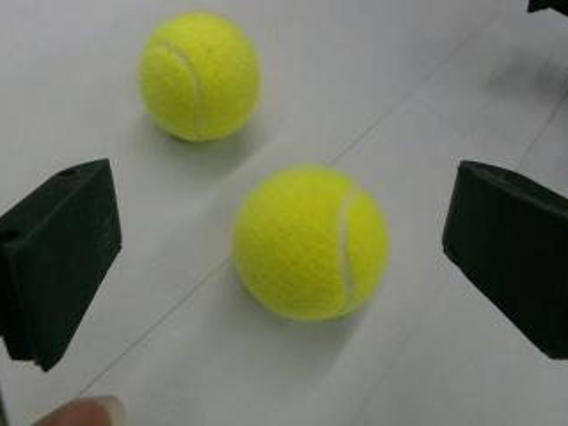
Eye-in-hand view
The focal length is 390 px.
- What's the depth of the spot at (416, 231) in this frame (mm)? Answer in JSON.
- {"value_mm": 233}
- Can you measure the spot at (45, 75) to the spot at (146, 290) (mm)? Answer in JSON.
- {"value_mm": 155}
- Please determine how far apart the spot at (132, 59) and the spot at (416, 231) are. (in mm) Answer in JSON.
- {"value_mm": 212}
